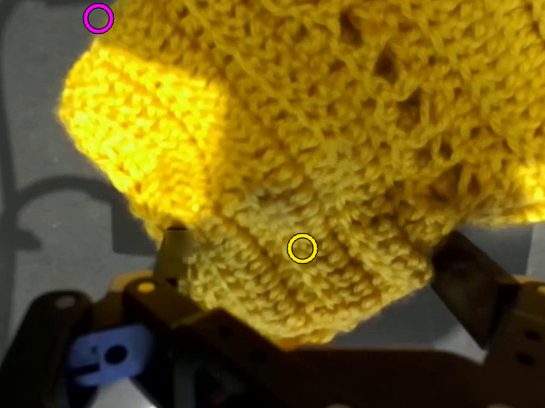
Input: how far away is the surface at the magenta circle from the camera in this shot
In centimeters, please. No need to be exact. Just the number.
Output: 17
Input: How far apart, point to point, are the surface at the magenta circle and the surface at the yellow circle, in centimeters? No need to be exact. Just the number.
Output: 12
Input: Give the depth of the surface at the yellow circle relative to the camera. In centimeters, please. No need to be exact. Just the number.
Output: 15
